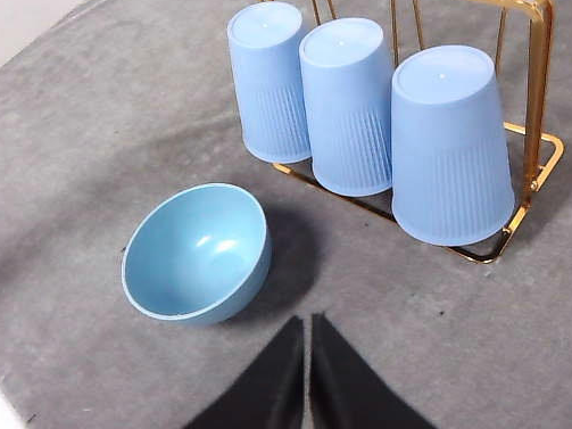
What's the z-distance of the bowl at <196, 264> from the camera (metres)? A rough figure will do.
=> 0.44 m.
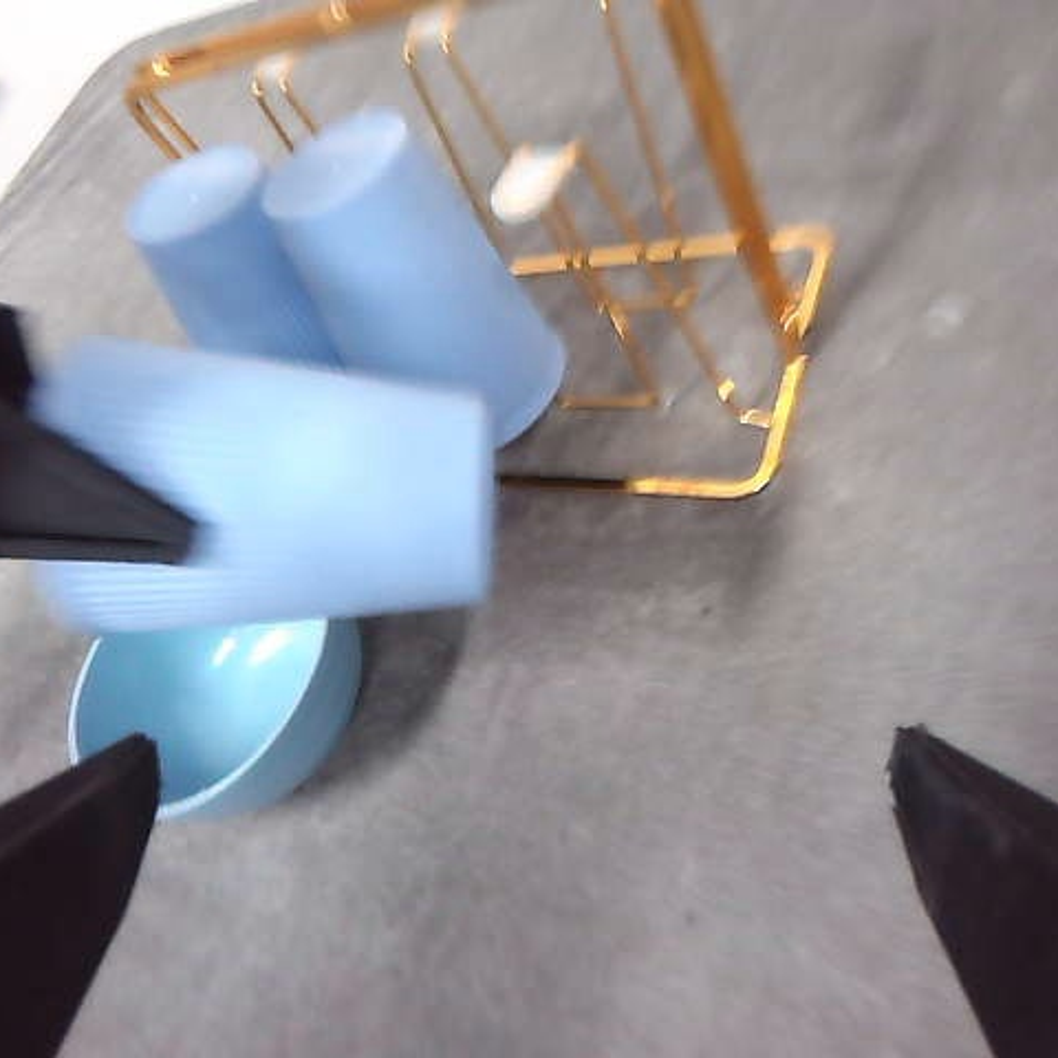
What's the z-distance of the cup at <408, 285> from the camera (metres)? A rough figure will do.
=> 0.34 m.
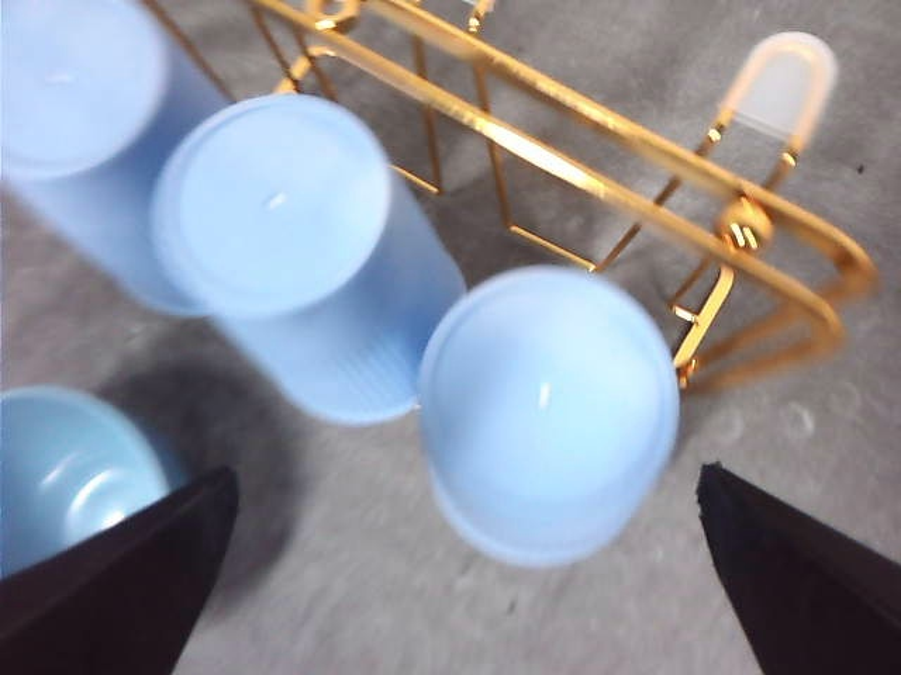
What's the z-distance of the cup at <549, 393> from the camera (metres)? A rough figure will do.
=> 0.14 m.
